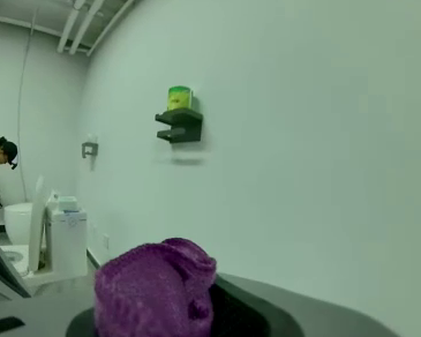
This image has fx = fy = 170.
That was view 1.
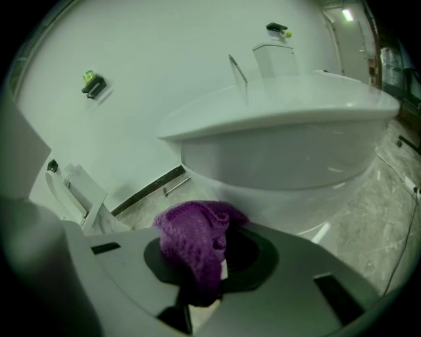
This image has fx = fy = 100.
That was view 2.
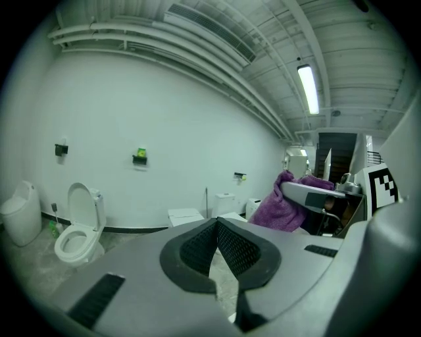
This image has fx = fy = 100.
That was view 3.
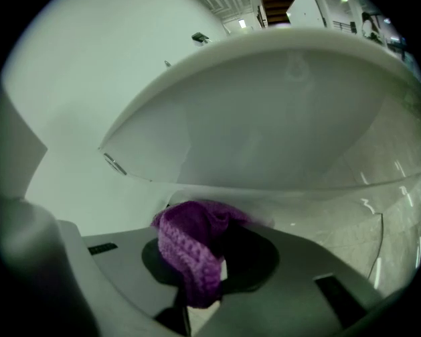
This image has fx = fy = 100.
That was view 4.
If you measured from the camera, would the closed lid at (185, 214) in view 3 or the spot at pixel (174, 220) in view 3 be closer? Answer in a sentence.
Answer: The spot at pixel (174, 220) in view 3 is the nearer one.
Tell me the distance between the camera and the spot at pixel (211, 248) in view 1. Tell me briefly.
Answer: Approximately 55.6 cm.
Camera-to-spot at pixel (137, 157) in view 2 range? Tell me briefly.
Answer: Roughly 77.2 cm from the viewpoint.
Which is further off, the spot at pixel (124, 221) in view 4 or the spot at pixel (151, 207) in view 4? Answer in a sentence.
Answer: It would be the spot at pixel (151, 207) in view 4.
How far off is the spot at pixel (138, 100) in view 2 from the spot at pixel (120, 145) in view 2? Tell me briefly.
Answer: About 41.1 cm, straight-line.
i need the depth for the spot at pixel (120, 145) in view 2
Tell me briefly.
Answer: About 66.6 cm.
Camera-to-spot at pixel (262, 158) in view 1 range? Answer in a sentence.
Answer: I'd estimate 49.5 cm.
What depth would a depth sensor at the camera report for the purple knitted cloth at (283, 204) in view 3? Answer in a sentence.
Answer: It's roughly 13.1 cm from the lens.
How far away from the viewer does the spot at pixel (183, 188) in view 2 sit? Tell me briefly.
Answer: 82.5 cm, roughly.
